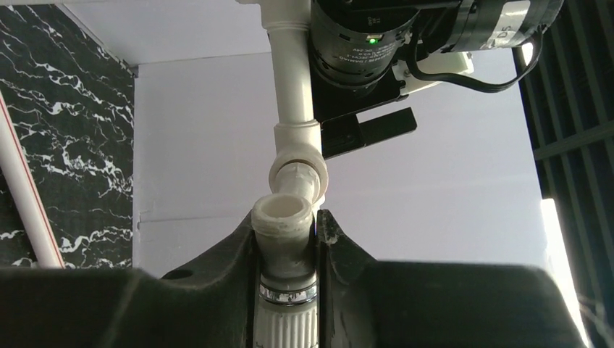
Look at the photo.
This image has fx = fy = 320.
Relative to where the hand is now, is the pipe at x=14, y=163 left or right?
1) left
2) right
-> 1
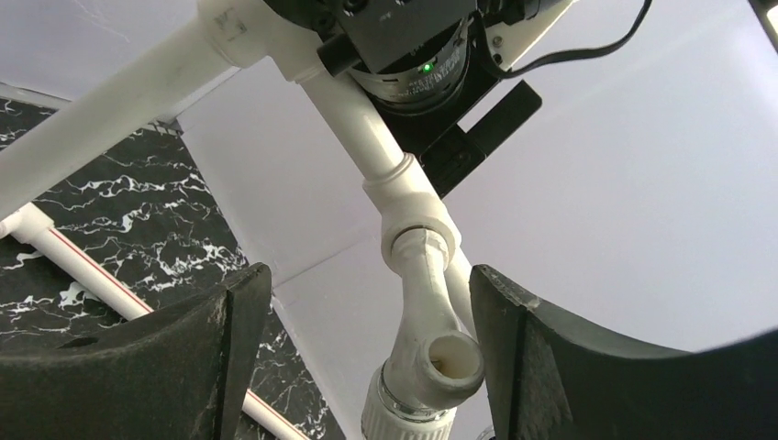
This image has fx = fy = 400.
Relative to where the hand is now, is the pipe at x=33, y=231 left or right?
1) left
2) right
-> 1
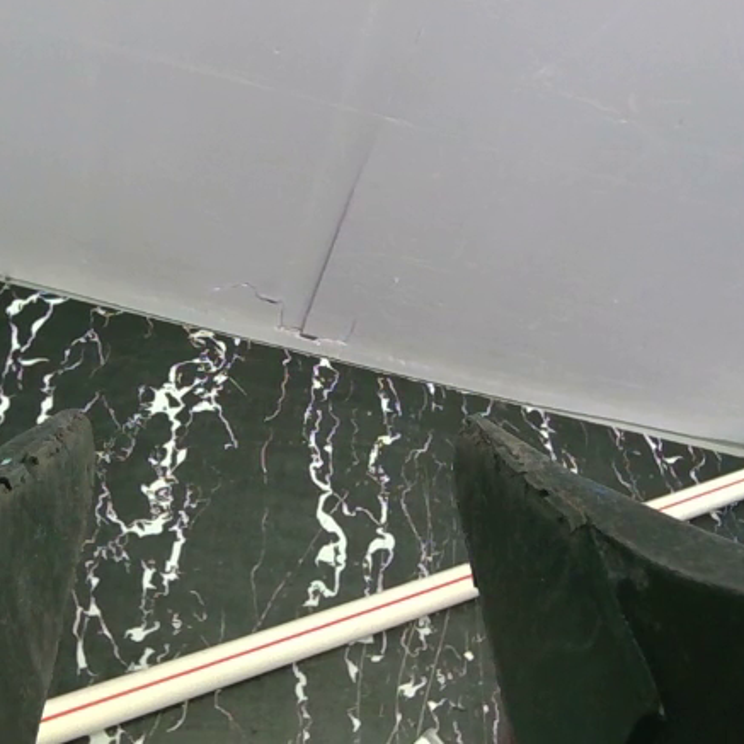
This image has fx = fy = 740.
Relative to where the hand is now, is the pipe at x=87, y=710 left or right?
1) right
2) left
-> 2
